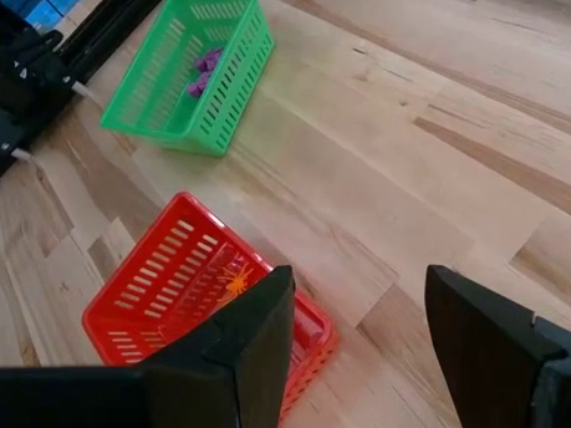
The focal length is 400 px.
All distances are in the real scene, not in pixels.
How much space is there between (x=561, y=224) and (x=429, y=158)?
0.091 m

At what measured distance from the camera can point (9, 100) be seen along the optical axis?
1.624 feet

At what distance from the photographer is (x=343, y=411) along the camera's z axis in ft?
0.774

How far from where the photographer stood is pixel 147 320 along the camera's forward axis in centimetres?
31.2

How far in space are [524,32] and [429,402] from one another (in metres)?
0.256

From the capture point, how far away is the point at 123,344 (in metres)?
0.285

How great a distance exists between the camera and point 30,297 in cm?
41.8

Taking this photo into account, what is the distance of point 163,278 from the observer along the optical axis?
30.7cm

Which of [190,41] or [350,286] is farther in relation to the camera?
[190,41]

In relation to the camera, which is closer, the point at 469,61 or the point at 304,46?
the point at 469,61

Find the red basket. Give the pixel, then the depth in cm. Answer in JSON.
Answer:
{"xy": [189, 300], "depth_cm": 31.6}

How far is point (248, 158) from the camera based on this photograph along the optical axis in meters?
0.350

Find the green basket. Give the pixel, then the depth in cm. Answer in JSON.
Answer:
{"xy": [185, 66], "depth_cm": 40.9}

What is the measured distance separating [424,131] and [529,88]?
73 millimetres

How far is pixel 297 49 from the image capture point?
373 millimetres

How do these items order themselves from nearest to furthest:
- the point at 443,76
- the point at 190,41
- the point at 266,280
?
the point at 266,280
the point at 443,76
the point at 190,41

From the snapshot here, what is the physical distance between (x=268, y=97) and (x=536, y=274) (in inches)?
10.24

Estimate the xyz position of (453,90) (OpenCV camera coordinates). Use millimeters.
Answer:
(122, -90, 279)

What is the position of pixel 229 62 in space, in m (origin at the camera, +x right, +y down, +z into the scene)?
(-0.045, -0.124, 0.336)
